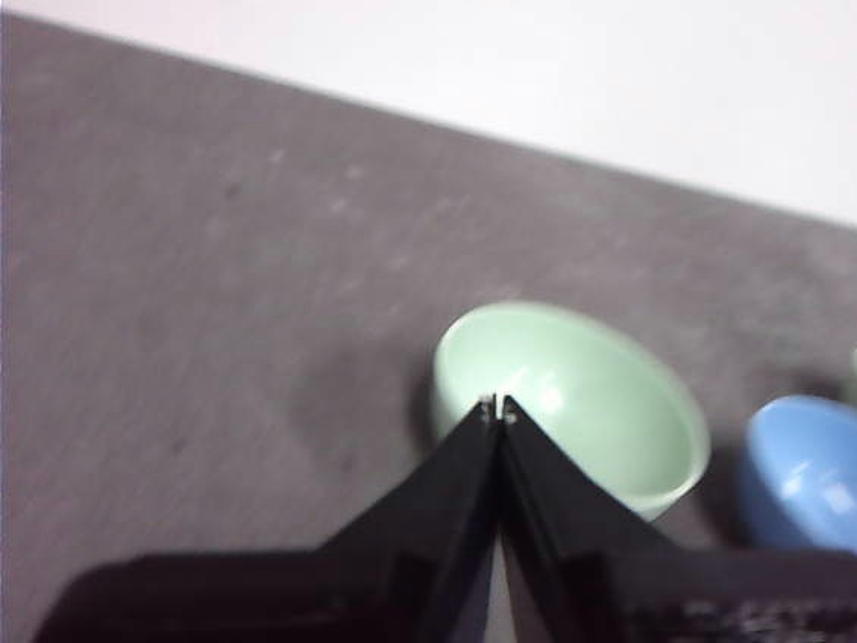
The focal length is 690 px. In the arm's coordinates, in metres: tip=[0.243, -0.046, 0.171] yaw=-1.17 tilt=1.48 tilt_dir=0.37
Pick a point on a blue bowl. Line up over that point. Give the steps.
Blue bowl: pixel (850, 490)
Spot straight below the gripper: below the picture
Offset right in the picture ≈ 0.275 m
Offset up in the picture ≈ 0.216 m
Picture right, in the arm's axes = (cos(yaw), sin(yaw)) = (cos(-1.17), sin(-1.17)) = (0.390, -0.921)
Picture up, in the arm's axes = (-sin(yaw), cos(yaw)) = (0.921, 0.390)
Move = offset right × picture right + offset up × picture up = 0.275 × (0.390, -0.921) + 0.216 × (0.921, 0.390) = (0.306, -0.169) m
Target = tip + move = (0.243, -0.046) + (0.306, -0.169) = (0.549, -0.215) m
Length of the move = √(0.306² + (-0.169)²) = 0.350 m
Lined up already (within 0.02 m)? 0.350 ≥ 0.02, so no
